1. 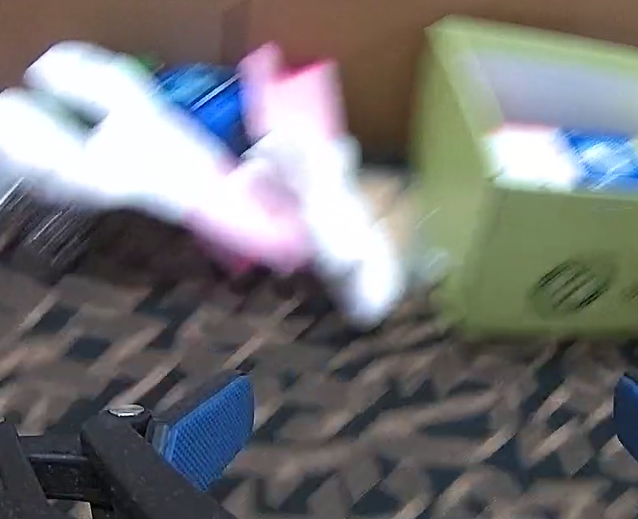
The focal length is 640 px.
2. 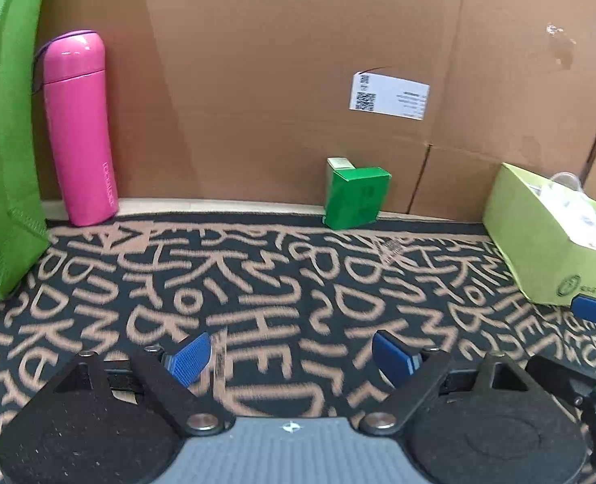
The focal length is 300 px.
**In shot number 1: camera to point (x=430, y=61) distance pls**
34.7 centimetres

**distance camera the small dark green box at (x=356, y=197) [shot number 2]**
28.9 centimetres

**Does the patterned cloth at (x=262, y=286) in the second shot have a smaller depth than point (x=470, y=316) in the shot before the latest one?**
yep

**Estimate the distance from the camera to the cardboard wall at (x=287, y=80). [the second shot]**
25.2 centimetres

